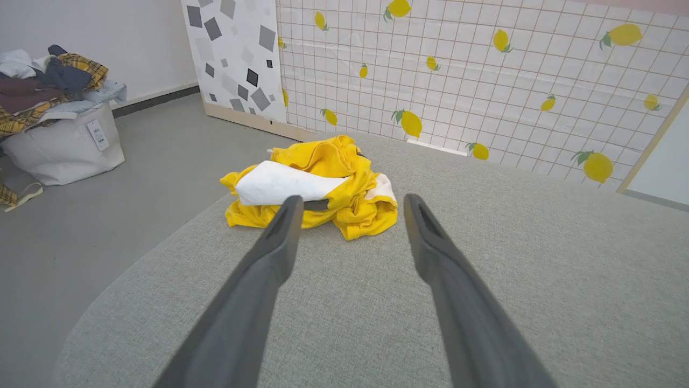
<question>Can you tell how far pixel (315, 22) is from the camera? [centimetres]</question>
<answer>92.7 cm.</answer>
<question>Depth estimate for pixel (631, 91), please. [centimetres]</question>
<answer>65.1 cm.</answer>
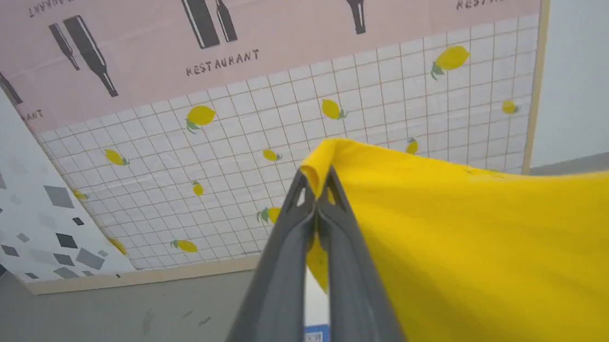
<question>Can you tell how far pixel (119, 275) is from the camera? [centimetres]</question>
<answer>96.8 cm.</answer>
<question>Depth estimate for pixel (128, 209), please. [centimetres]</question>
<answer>80.1 cm.</answer>
